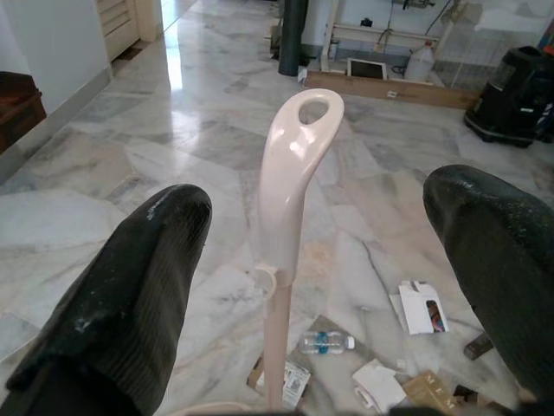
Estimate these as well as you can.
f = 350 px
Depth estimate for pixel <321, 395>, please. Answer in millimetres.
827 mm
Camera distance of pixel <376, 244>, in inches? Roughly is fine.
48 in
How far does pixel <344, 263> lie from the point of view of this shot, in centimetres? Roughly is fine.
115 cm
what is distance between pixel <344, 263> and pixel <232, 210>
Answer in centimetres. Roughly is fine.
44 cm
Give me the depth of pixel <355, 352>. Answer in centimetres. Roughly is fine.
92 cm
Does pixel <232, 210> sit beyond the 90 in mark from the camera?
no
